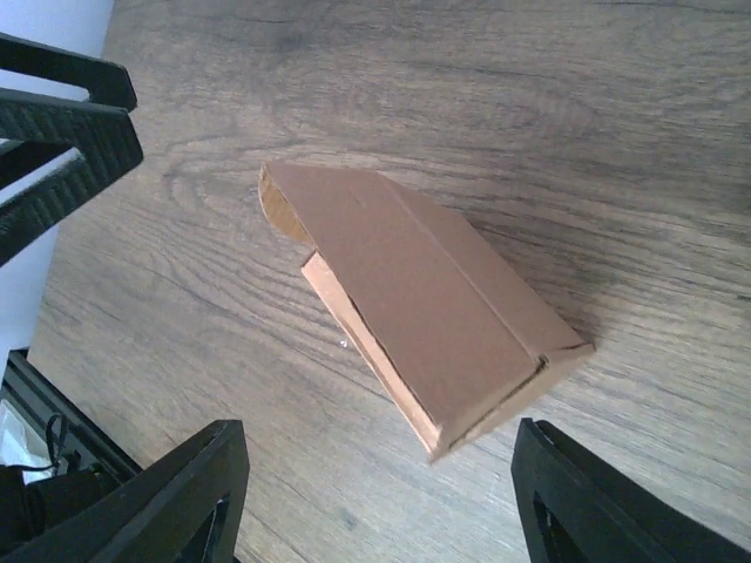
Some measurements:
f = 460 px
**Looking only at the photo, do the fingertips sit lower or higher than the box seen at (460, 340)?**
In the photo, the fingertips appear lower than the box seen at (460, 340).

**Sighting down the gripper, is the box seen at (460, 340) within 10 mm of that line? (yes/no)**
No.

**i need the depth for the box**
In camera coordinates, the box has a depth of 151 mm.

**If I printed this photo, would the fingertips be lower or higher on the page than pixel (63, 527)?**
In the photo, the fingertips appear higher than pixel (63, 527).

